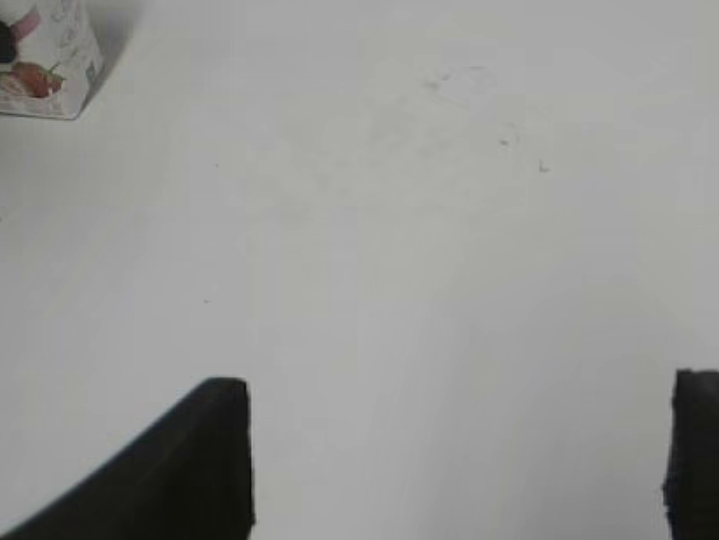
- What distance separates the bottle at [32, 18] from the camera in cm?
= 43.0
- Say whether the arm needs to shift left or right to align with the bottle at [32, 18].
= left
